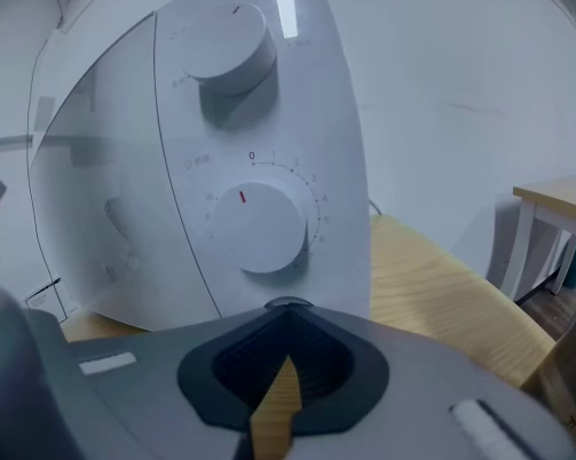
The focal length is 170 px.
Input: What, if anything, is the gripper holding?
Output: The gripper does not appear to be holding anything.
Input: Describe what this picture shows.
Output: A gripper is close to the front of a white appliance with two round dials, which sits on a light wooden surface near a pale wall.
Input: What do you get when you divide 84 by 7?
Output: Dividing 84 by 7 gives 12.
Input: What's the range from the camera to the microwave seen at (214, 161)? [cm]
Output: 8.4 centimetres
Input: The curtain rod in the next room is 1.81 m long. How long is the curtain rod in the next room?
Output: The curtain rod is 1.81 m long.
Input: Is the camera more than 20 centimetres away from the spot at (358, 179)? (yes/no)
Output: no
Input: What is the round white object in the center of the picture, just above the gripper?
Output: A control knob
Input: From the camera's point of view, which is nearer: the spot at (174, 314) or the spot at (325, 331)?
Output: the spot at (325, 331)
